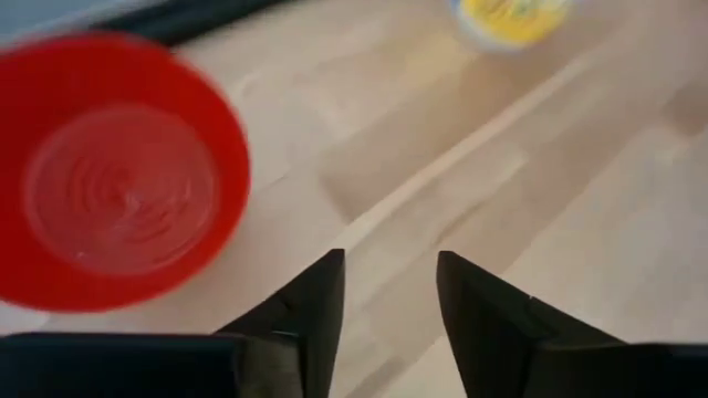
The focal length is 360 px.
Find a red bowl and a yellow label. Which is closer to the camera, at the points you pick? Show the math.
Red bowl: at (124, 153), depth ≈ 18.9 cm
Yellow label: at (517, 21), depth ≈ 26.2 cm
Depths: 18.9 < 26.2
Answer: red bowl
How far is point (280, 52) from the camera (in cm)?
23.4
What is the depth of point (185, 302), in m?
0.19
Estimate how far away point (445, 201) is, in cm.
25.1
